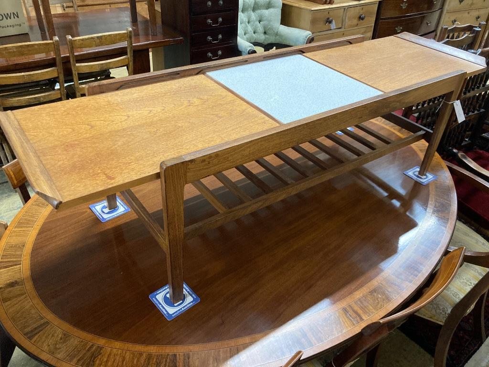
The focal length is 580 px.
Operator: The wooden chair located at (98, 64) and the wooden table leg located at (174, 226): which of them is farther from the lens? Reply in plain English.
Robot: The wooden chair is further away.
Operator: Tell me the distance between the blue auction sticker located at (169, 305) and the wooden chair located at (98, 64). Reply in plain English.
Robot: My estimate is 1.84 metres.
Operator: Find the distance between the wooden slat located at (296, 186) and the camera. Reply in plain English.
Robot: Close to 1.85 metres.
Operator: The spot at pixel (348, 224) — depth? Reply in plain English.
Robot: Close to 2.06 metres.
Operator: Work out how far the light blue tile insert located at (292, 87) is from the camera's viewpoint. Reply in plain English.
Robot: It's about 1.95 metres away.
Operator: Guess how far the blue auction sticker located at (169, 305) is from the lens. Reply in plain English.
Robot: Roughly 1.73 metres.
